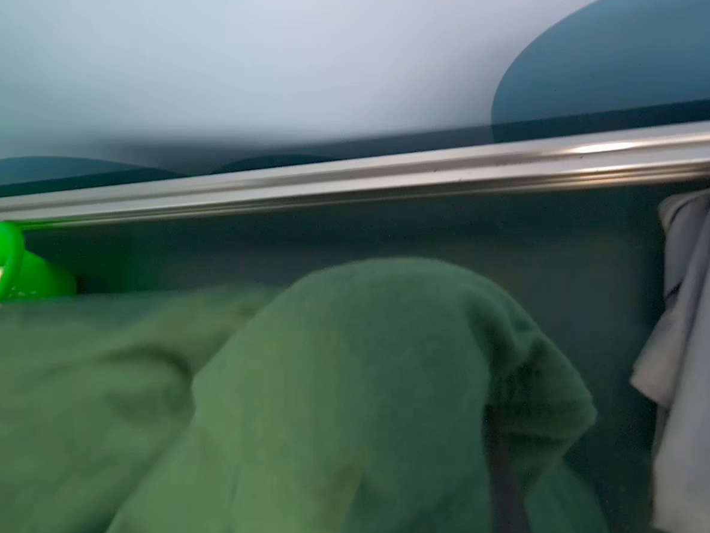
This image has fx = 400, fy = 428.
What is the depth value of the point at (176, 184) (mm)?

462 millimeters

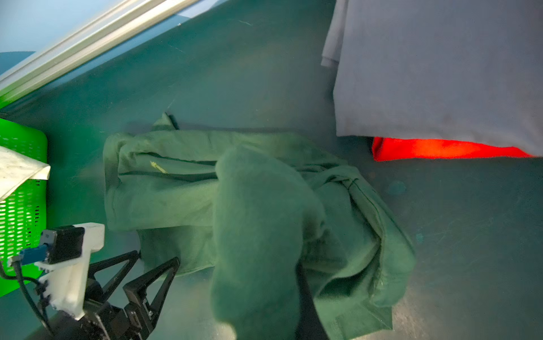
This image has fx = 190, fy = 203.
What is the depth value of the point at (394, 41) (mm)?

156 millimeters

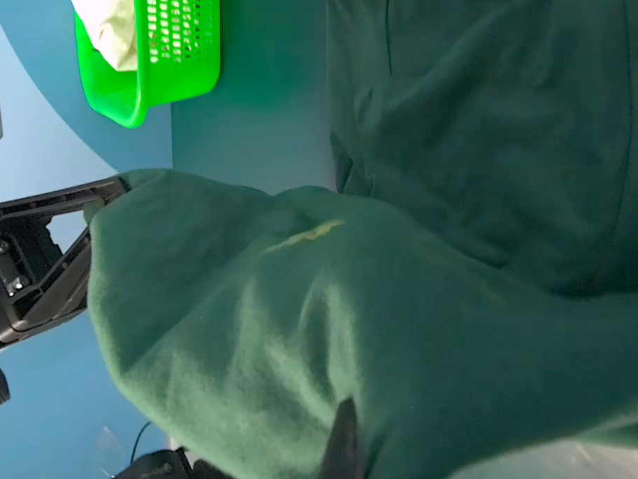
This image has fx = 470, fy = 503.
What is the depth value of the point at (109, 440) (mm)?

847 millimeters

